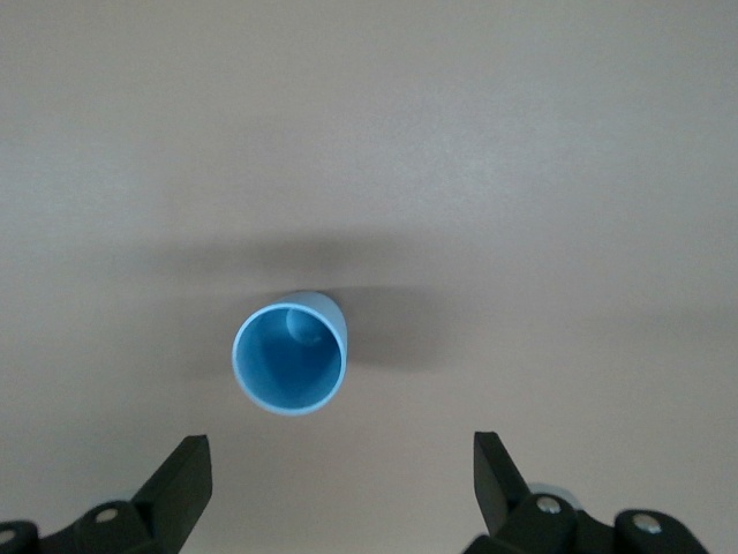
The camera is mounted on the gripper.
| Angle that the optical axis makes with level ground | 80° |
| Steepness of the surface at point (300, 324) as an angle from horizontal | 4° |
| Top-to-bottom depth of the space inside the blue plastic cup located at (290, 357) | 0.10 m |
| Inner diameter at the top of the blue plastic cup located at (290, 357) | 0.07 m |
